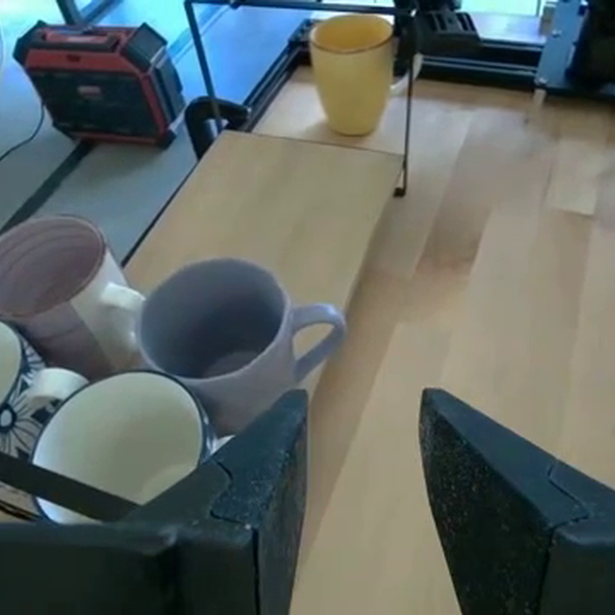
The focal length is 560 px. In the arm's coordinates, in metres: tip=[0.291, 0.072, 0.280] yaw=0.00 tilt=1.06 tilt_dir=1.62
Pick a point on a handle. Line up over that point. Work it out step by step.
Handle: at (57, 383)
Going straight down, the gripper lands: below the picture
Offset right in the picture ≈ -0.159 m
Offset up in the picture ≈ 0.106 m
Picture right, in the arm's axes = (cos(yaw), sin(yaw)) = (cos(0.00), sin(0.00)) = (1.000, 0.000)
Picture up, in the arm's axes = (-sin(yaw), cos(yaw)) = (0.000, 1.000)
Move = offset right · picture right + offset up · picture up = -0.159 · (1.000, 0.000) + 0.106 · (0.000, 1.000) = (-0.159, 0.106) m
New position = tip + move = (0.291, 0.072) + (-0.159, 0.106) = (0.132, 0.178) m
Distance to move = √((-0.159)² + 0.106²) = 0.191 m
Lined up before moving (within 0.02 m)? 0.191 ≥ 0.02, so no
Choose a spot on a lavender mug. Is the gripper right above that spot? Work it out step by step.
Lavender mug: at (221, 318)
Going straight down, the gripper lands: below the picture
Offset right in the picture ≈ -0.083 m
Offset up in the picture ≈ 0.170 m
Picture right, in the arm's axes = (cos(yaw), sin(yaw)) = (cos(0.00), sin(0.00)) = (1.000, 0.000)
Picture up, in the arm's axes = (-sin(yaw), cos(yaw)) = (0.000, 1.000)
Move = offset right · picture right + offset up · picture up = -0.083 · (1.000, 0.000) + 0.170 · (0.000, 1.000) = (-0.083, 0.170) m
New position = tip + move = (0.291, 0.072) + (-0.083, 0.170) = (0.208, 0.242) m
Distance to move = √((-0.083)² + 0.170²) = 0.189 m
Lined up (within 0.02 m)? 0.189 ≥ 0.02, so no
